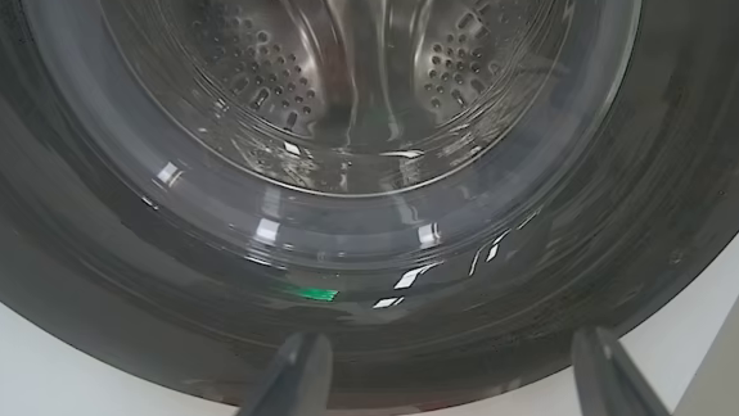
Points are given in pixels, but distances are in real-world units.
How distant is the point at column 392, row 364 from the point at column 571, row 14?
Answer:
Roughly 23.5 cm.
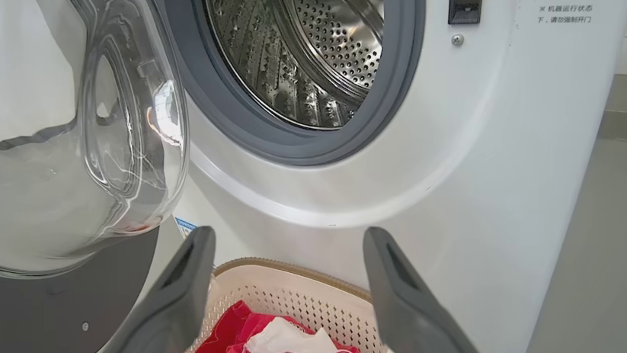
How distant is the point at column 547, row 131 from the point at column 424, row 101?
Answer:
Roughly 9.9 cm.
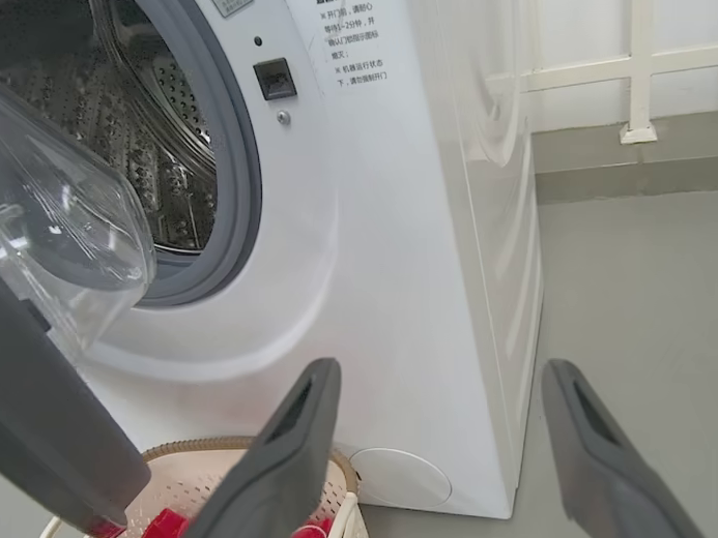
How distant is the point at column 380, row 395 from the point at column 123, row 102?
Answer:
Roughly 55.1 cm.
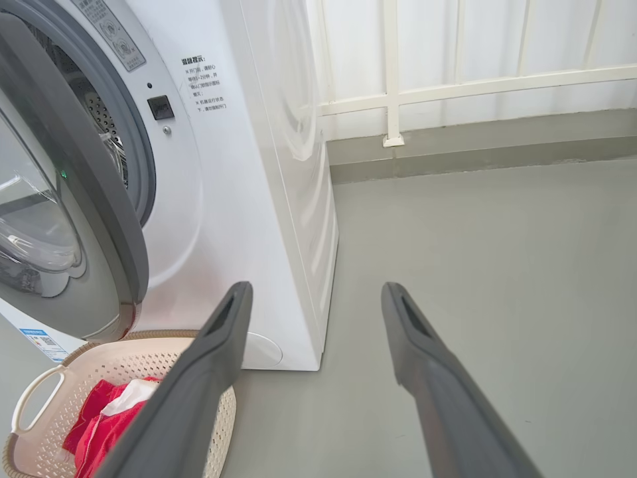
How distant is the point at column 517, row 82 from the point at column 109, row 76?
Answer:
Roughly 124.6 cm.
